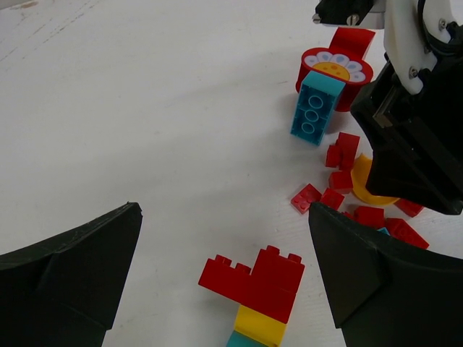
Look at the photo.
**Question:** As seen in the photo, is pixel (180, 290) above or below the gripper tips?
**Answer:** Pixel (180, 290) appears below the gripper tips in the photo.

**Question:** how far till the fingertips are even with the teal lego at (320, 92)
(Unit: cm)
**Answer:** About 11.8 centimetres.

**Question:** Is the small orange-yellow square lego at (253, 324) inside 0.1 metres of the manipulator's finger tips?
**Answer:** yes

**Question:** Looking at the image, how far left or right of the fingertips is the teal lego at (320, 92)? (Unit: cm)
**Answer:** My estimate is 7.8 centimetres right.

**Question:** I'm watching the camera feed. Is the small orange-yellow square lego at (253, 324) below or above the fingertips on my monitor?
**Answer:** In the image, the small orange-yellow square lego at (253, 324) is below the fingertips.

